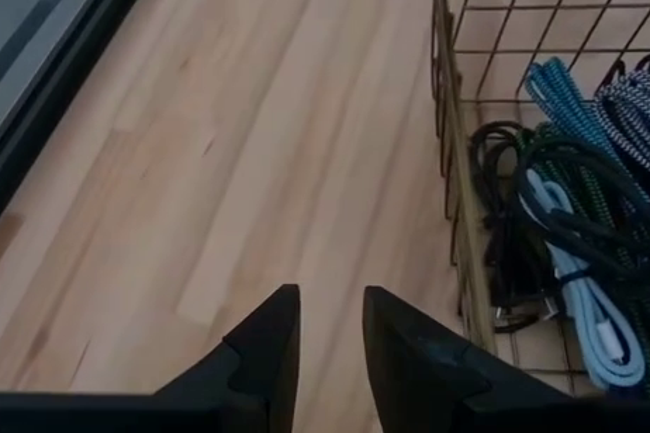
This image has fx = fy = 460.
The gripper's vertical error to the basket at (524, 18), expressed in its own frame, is 8.9 cm up.
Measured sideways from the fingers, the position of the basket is 15.4 cm right.
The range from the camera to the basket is 32.9 cm.
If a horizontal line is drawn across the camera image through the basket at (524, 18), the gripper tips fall below it.
